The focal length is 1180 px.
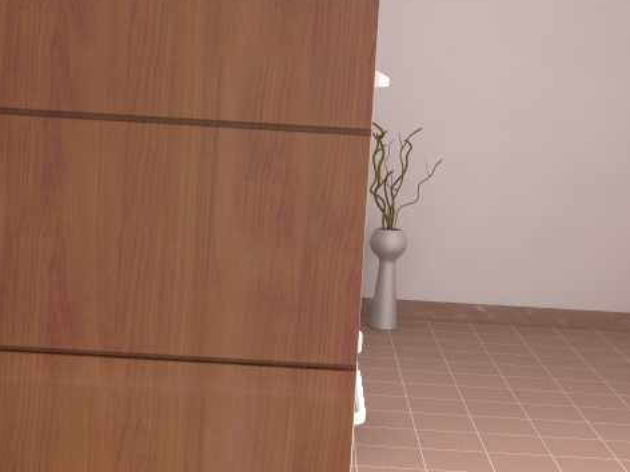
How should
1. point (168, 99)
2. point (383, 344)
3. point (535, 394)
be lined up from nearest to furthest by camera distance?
point (168, 99) < point (535, 394) < point (383, 344)

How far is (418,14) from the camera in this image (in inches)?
259

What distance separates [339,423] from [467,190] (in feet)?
15.7

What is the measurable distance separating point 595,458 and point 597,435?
305 millimetres

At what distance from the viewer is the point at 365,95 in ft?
6.40

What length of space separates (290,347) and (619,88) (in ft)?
16.5

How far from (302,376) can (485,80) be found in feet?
15.9

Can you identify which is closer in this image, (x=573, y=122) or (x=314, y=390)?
(x=314, y=390)

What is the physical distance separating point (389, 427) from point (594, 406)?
103cm

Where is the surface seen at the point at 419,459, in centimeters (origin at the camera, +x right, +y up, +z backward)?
(37, -78, -415)

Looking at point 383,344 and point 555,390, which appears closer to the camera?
point 555,390

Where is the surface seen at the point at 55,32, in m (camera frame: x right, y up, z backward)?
(-0.42, 0.33, -1.94)

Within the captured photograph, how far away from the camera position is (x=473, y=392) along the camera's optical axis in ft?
16.8

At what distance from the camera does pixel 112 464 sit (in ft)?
6.66

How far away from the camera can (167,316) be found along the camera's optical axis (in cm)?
200

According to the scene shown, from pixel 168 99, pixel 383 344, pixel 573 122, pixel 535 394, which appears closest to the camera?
pixel 168 99

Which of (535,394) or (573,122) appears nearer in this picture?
(535,394)

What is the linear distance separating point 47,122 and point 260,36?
38cm

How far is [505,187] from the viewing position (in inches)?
263

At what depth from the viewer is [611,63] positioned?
21.7ft

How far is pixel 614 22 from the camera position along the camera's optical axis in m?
6.57

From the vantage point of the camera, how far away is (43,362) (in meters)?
2.01

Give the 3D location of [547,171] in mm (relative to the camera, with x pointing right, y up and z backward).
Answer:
(1318, 366, -6677)
